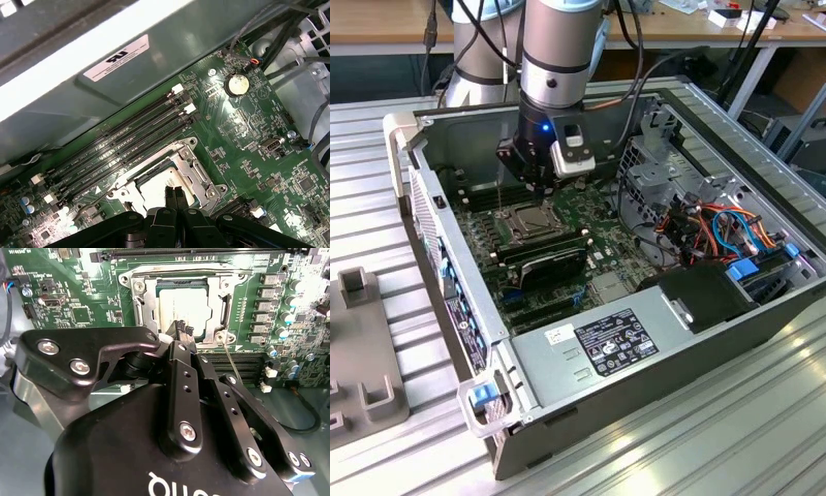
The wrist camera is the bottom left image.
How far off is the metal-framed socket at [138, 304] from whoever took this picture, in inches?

It's 6.9 inches away.

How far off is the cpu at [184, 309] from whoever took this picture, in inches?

It's 6.9 inches away.

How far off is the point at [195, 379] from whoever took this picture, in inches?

It's 4.0 inches away.

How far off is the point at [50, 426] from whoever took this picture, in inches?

It's 2.7 inches away.

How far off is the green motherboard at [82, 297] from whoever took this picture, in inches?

It's 7.1 inches away.

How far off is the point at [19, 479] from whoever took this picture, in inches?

It's 6.4 inches away.

